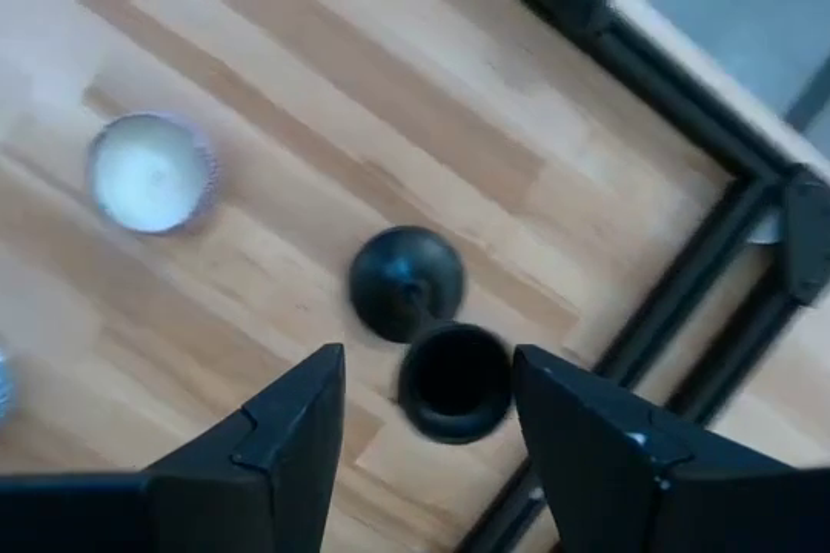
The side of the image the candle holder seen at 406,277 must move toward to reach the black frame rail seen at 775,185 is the right.
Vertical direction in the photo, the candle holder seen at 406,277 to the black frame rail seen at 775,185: up.
